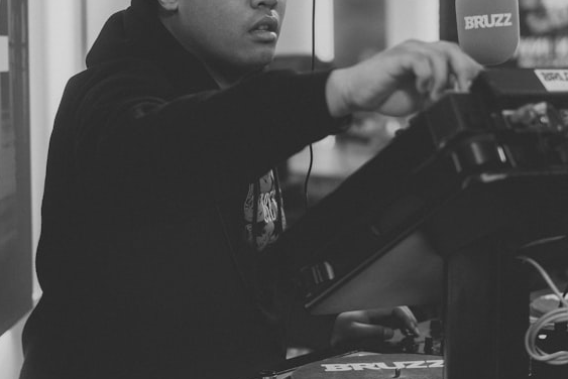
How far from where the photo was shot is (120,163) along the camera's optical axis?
3.62 feet

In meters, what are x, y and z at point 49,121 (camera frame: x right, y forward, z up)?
(-0.70, 3.39, 0.20)

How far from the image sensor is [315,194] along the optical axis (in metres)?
6.35

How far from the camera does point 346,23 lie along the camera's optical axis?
8.90 m

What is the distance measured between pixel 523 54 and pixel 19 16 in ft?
11.2

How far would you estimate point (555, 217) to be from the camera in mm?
998

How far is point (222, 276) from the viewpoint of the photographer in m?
1.44

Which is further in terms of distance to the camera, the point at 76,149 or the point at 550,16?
the point at 550,16

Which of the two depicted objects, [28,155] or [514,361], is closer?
[514,361]

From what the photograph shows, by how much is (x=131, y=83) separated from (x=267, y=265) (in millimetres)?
272

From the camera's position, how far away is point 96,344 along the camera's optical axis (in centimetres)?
144

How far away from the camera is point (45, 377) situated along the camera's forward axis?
1.49 meters

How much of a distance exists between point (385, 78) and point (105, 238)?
23.8 inches

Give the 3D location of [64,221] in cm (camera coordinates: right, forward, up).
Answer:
(-28, 144, -4)

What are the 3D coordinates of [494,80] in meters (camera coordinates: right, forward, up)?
(0.17, 0.90, 0.09)

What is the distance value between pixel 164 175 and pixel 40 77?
2.32m

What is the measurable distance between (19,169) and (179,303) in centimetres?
146

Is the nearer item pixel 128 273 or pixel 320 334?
pixel 128 273

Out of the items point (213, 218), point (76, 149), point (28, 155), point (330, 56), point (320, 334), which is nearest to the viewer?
point (76, 149)

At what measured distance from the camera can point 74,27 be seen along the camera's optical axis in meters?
3.66

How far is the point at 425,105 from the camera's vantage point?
91 cm

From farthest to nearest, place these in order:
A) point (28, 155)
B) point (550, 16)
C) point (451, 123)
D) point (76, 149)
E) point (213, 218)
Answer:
point (550, 16) > point (28, 155) > point (213, 218) > point (76, 149) > point (451, 123)

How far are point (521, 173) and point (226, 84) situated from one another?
77cm
